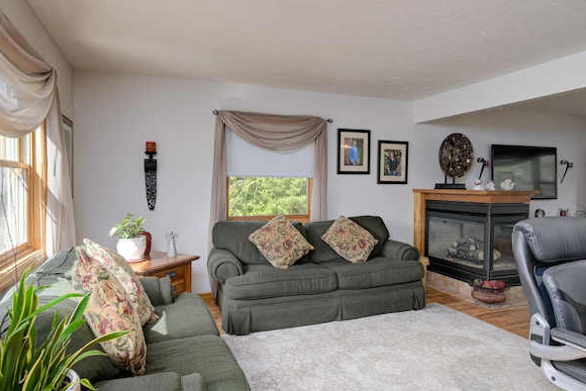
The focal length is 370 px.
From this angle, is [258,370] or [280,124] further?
[280,124]

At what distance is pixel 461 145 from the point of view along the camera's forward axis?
17.9 ft

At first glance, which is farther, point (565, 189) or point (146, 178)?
point (565, 189)

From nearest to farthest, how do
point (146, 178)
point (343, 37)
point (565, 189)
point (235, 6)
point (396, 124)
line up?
point (235, 6), point (343, 37), point (146, 178), point (396, 124), point (565, 189)

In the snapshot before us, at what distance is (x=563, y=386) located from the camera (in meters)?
1.82

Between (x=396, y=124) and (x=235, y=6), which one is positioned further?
(x=396, y=124)

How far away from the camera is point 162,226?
4.18m

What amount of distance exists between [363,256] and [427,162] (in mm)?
2137

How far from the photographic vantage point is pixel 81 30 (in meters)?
2.82

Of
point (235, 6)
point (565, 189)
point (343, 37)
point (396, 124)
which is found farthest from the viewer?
point (565, 189)

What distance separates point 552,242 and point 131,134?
152 inches

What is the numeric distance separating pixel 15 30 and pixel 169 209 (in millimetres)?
2575

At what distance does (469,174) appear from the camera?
5.60m

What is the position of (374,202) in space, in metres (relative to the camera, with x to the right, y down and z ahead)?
(1.12, 0.09, 5.14)

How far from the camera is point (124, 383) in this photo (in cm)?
130

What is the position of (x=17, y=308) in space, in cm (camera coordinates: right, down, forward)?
(-76, 31, 103)

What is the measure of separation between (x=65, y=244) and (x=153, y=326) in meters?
1.06

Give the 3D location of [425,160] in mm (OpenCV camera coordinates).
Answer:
(1895, -497, 5392)

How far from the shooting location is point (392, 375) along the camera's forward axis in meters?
2.62

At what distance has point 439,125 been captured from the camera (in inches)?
215

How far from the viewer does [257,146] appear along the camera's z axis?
4.49 meters

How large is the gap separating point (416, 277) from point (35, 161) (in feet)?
11.7

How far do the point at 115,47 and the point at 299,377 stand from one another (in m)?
3.02
